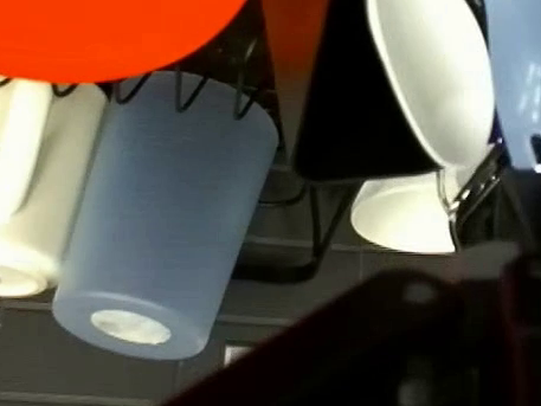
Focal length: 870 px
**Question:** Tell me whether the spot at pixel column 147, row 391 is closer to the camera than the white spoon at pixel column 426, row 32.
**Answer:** no

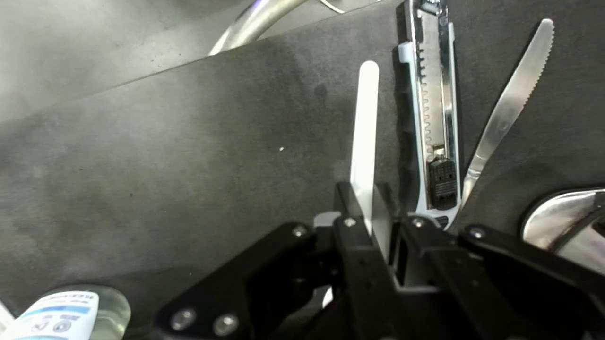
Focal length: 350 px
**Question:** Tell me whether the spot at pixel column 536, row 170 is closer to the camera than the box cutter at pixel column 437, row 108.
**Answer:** no

